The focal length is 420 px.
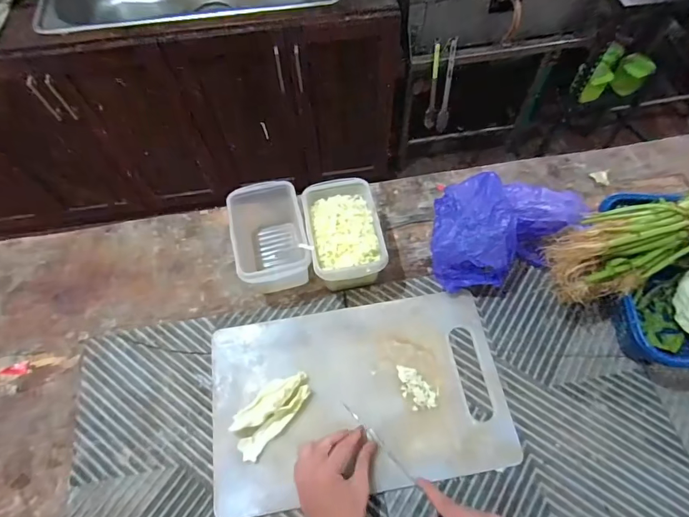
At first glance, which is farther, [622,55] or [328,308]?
[622,55]

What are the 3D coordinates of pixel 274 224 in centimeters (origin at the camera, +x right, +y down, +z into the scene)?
(-12.1, -5.8, 73.1)

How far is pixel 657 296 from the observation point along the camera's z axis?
24.60 inches

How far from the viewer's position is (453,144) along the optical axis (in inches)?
73.47

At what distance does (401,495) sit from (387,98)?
3.880 ft

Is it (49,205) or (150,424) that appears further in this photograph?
(49,205)

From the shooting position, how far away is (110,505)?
0.540 metres

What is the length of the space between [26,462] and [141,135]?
1.155m

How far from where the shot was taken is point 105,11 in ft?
4.772

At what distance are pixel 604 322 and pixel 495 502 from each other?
30.7cm

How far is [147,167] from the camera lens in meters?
1.539

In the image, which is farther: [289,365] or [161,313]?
[161,313]

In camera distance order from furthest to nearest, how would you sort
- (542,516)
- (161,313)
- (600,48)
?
(600,48) → (161,313) → (542,516)

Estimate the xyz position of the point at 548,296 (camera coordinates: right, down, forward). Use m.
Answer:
(0.316, 0.058, 0.644)

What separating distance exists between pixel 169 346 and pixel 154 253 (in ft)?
0.560

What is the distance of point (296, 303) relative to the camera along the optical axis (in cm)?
66.1

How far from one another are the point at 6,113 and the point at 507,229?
143.5cm

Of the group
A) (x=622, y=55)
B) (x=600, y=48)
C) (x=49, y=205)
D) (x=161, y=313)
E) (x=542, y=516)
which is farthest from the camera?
(x=49, y=205)

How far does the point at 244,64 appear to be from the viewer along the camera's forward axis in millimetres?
1266

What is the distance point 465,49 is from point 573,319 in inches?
38.02

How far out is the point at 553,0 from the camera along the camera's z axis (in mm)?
1207

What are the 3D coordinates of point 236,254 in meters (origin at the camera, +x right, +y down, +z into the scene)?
(-0.150, -0.006, 0.589)

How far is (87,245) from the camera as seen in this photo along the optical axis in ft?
2.385
